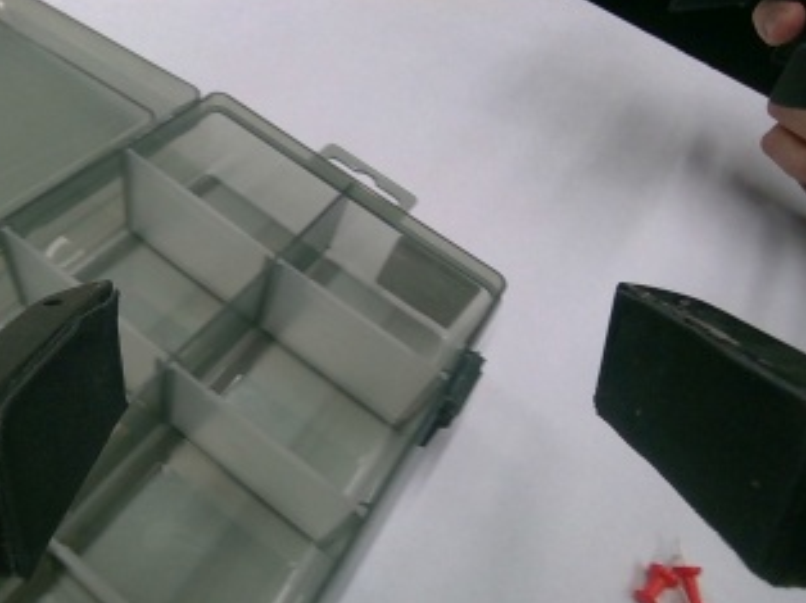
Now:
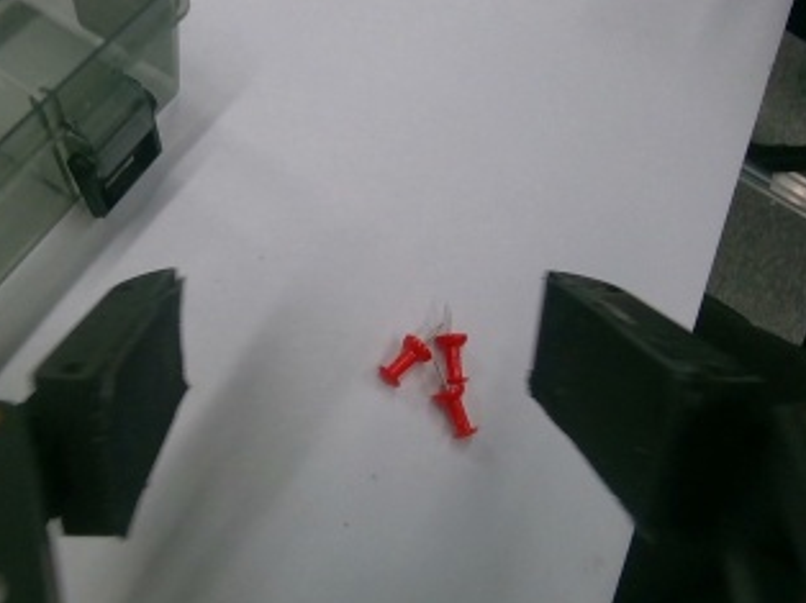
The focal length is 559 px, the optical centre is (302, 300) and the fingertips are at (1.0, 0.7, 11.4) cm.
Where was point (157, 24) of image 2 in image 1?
[482, 323]
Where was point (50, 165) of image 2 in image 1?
[423, 420]
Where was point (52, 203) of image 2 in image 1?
[396, 441]
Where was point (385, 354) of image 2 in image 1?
[636, 578]
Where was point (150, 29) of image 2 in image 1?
[478, 326]
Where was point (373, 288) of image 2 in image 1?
[616, 517]
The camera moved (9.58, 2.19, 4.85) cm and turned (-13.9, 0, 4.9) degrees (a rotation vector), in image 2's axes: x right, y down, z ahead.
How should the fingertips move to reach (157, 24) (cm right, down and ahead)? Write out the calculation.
In image 1: (482, 323)
Lens distortion: small
With the camera's turn undone = (482, 323) rotated by (13.9, 0, -4.9) degrees = (482, 170)
Disparity in x = 482 - 157 = 325 px
Pixels from centre = 482 - 302 = 180 px
Depth = (focal length · move right - pixels from centre · move ahead) / disparity = (559 · 9.58 - 180 · 4.85) / 325 = (5355.22 - 873) / 325 = 4482.22 / 325 = 13.8 cm
Right of the camera = (x - centre x) · depth / focal length = (157 - 302) · 13.8 / 559 = -3.6 cm
Down from the camera = (y - centre y) · depth / focal length = (24 - 300) · 13.8 / 559 = -6.8 cm
From the fingertips = (right, down, depth) - fingertips = (-3.6, -6.8, 13.8) - (1.0, 0.7, 11.4) = (-4.6, -7.5, 2.4) cm
Between the fingers? no
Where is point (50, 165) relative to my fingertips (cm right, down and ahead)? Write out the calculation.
In image 1: (423, 420)
Lens distortion: small
With the camera's turn undone = (423, 420) rotated by (13.9, 0, -4.9) degrees = (424, 272)
Disparity in x = 424 - 50 = 374 px
Pixels from centre = 424 - 302 = 122 px
Depth = (focal length · move right - pixels from centre · move ahead) / disparity = (559 · 9.58 - 122 · 4.85) / 374 = (5355.22 - 591.7) / 374 = 4763.52 / 374 = 12.7 cm
Right of the camera = (x - centre x) · depth / focal length = (50 - 302) · 12.7 / 559 = -5.7 cm
Down from the camera = (y - centre y) · depth / focal length = (165 - 300) · 12.7 / 559 = -3.1 cm
From the fingertips = (right, down, depth) - fingertips = (-5.7, -3.1, 12.7) - (1.0, 0.7, 11.4) = (-6.7, -3.8, 1.3) cm
Between the fingers? no
